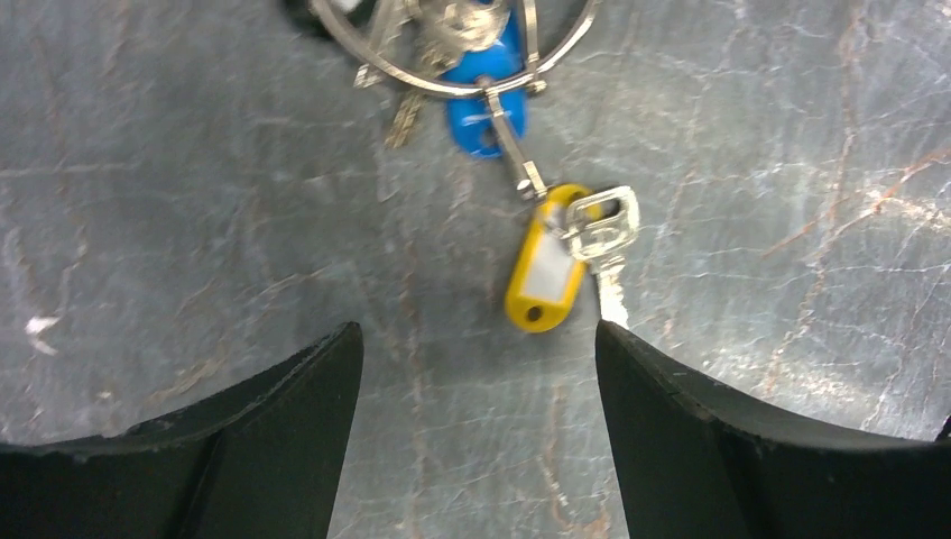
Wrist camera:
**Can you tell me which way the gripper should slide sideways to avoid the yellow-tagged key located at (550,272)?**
Left.

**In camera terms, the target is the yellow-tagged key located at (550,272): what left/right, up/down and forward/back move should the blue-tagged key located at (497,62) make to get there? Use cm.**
Right by 1.7 centimetres, then down by 5.7 centimetres, then forward by 2.1 centimetres.

